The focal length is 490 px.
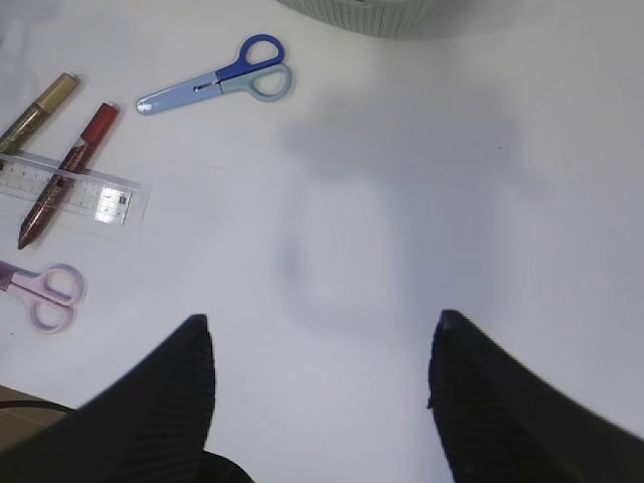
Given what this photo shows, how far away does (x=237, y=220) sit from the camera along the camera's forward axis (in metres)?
0.384

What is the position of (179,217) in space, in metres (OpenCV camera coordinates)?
(-0.113, -0.003, 0.388)

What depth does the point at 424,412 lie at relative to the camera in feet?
1.211

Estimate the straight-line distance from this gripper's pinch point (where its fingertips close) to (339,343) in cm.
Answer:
26.3

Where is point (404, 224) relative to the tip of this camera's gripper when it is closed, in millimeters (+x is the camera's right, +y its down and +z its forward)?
(62, -23, 254)

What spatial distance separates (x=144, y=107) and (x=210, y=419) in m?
0.326

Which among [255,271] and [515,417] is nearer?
[515,417]

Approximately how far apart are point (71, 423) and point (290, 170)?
0.316 m

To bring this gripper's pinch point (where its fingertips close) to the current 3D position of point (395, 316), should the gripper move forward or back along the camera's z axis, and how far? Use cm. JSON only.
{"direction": "forward", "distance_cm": 25.2}

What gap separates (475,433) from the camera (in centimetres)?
9.2

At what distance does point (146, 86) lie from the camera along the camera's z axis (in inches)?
15.48

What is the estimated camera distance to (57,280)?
1.285ft

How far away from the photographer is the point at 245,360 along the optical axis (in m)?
0.380

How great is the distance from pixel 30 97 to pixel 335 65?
0.246 metres

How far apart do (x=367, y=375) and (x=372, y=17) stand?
25.4 centimetres

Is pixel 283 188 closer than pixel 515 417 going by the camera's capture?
No

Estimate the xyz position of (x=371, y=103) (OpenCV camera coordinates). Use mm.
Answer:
(37, -92, 380)

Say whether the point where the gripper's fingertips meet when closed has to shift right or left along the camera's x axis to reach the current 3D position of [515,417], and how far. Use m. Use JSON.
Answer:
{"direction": "right", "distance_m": 0.030}

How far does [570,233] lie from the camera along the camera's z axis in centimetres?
36.6

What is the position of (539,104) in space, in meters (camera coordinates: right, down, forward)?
(0.161, -0.088, 0.371)

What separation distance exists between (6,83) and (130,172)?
12.7 centimetres

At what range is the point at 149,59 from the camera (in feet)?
1.292

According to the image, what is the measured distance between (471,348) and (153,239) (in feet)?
1.095

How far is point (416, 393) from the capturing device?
1.214ft
